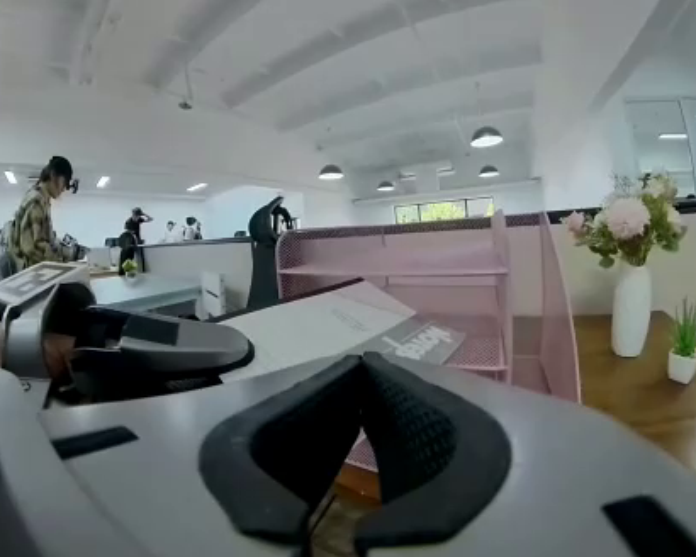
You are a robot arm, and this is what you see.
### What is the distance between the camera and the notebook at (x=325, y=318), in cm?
21.3 cm

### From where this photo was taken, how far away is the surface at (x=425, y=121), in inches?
167.5 in

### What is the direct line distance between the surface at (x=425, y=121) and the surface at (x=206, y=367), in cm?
538.8 cm

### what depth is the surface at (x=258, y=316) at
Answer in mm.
195 mm

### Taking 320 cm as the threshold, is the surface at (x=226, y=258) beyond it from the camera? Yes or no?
no

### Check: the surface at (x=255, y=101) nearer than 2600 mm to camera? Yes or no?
no

